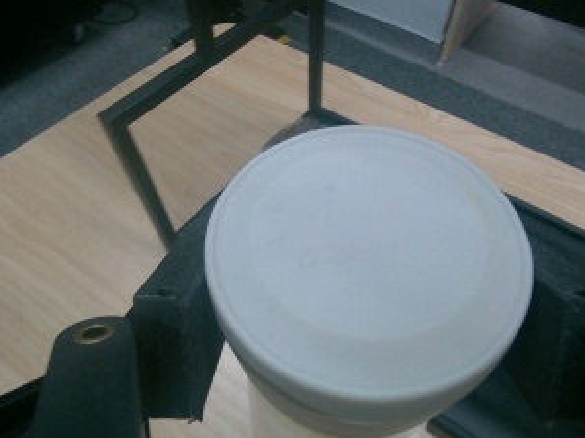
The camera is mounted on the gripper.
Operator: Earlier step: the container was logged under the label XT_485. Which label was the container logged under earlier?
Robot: The container was logged under the label XT_485.
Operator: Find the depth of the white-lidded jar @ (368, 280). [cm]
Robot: 7.4 centimetres
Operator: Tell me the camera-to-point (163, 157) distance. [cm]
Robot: 43.5 centimetres
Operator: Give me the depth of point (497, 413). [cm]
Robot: 27.4 centimetres
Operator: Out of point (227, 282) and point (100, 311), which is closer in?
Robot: point (227, 282)
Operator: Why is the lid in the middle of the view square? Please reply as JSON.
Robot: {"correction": "The lid is not square; it is round."}
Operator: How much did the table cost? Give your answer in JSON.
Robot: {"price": null, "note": "The photo can't show what the table cost."}
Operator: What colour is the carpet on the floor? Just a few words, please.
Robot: Bluish grey
